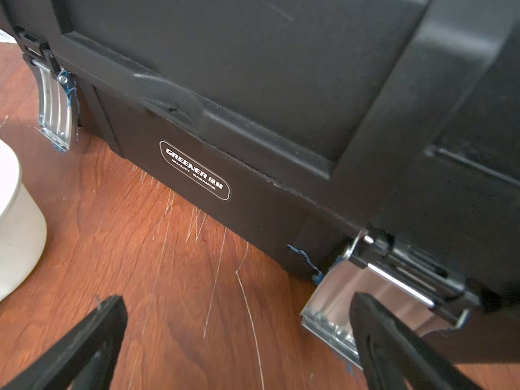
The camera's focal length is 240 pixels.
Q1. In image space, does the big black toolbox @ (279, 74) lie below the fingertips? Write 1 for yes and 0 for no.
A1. 0

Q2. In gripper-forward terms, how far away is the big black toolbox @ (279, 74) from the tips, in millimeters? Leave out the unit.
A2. 26

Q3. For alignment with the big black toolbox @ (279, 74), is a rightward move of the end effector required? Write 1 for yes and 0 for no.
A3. 1

